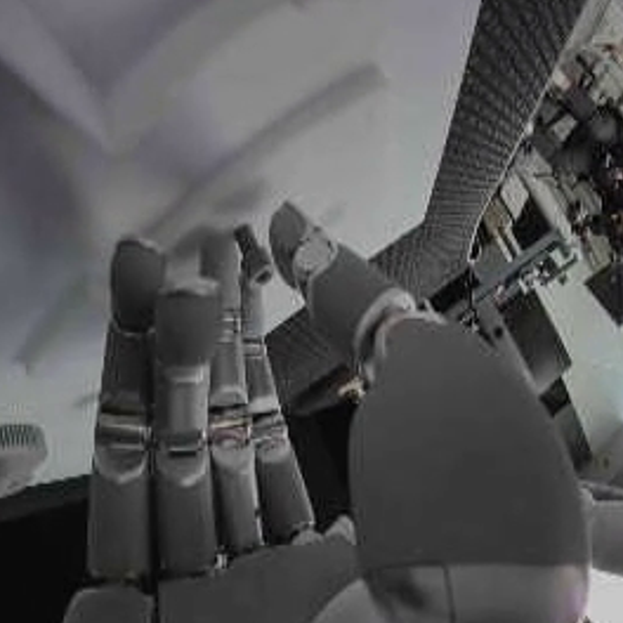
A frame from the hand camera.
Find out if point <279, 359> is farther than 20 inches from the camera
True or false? False
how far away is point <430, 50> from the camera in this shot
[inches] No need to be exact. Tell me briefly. The range from the camera to point <430, 50> is 4 inches.
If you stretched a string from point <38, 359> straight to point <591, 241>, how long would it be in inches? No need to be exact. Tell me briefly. The distance from point <38, 359> to point <591, 241> is 137 inches.
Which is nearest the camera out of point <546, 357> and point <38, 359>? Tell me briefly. Comparing point <546, 357> and point <38, 359>, the smaller distance from the camera belongs to point <38, 359>.
